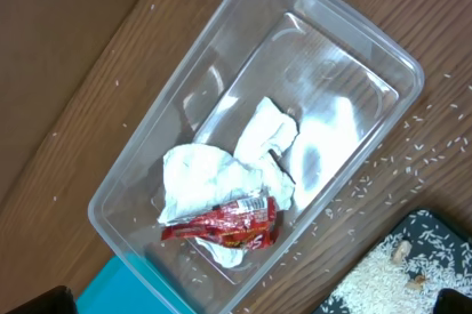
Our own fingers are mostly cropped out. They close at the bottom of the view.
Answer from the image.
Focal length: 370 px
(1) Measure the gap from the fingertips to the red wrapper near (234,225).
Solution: 32.2 cm
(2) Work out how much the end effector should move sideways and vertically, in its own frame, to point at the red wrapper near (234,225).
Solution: 2.2 cm left, 15.6 cm down
